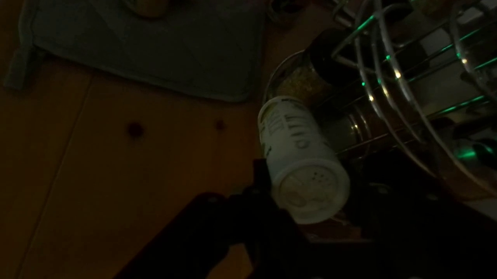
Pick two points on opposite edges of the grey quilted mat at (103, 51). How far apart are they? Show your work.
Physical size ≈ 21.5 cm
Endpoints: (16, 51), (260, 51)
Size in pixels = 260 - 16 = 244 px
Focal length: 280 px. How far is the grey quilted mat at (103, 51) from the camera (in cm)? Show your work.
Depth = focal length · physical size / size in pixels = 280 · 21.5 / 244 = 24.7 cm
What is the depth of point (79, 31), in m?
0.244
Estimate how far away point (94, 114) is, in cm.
23.4
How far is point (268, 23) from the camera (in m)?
0.344
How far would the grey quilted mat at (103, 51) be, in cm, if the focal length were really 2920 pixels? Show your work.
Depth = focal length · physical size / size in pixels = 2920 · 21.5 / 244 = 257.3 cm
